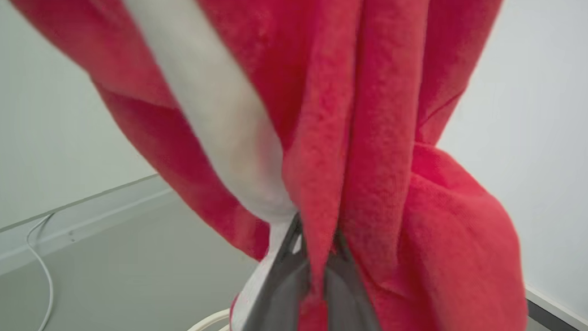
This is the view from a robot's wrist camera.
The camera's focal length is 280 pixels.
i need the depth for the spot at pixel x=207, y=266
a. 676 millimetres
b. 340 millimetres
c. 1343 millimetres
a. 676 millimetres
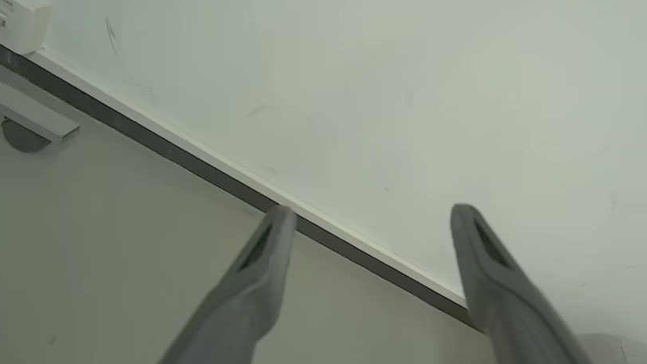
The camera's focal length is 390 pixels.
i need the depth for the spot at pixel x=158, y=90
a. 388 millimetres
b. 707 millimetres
b. 707 millimetres
